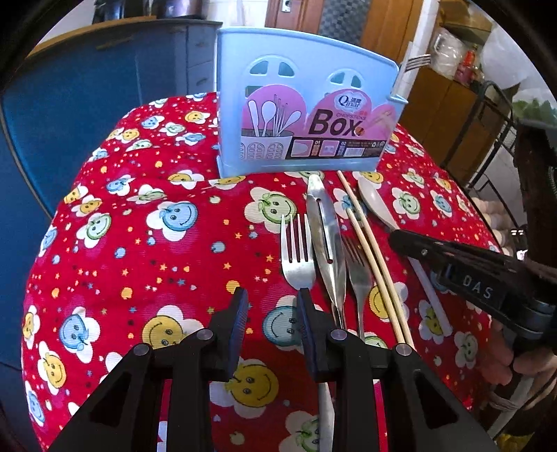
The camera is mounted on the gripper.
Q: Depth-wise, which is further back, the point at 315,60 or the point at 313,206? Answer in JSON.
A: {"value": "point at 313,206"}
Q: The point at 138,193 closer than 100 mm to the lens? Answer in JSON.
A: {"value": false}
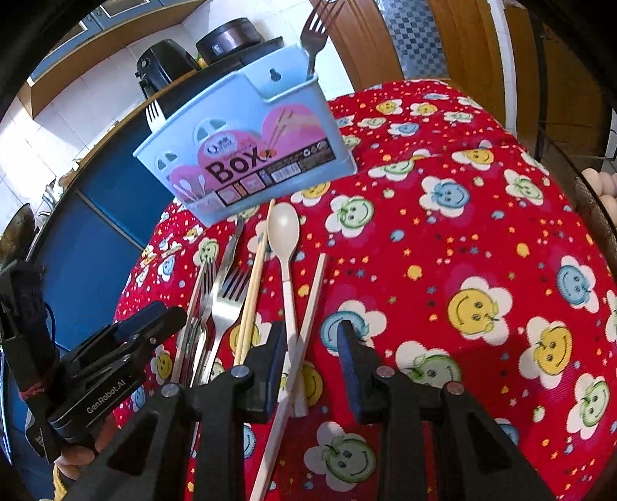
Q: Depth-wise, which is further back, the point at 137,291 or the point at 164,307? Answer in JSON.
A: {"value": "point at 137,291"}
Q: The point at 411,95 closer than 200 mm to the lens? Answer in JSON.
A: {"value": false}
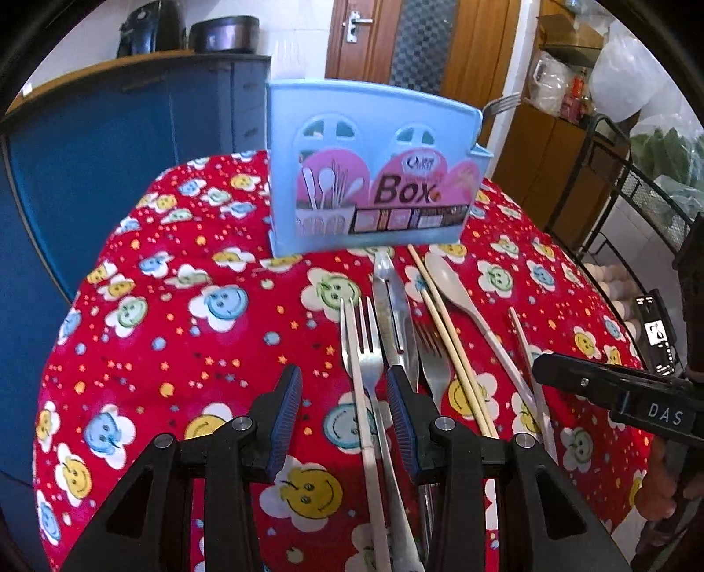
Q: Depth-wise, which is further back, the point at 396,449 or the point at 540,350? Answer in JSON.
A: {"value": "point at 540,350"}
Q: The point at 450,254 closer than 300 mm to the lens? Answer in JSON.
A: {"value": true}
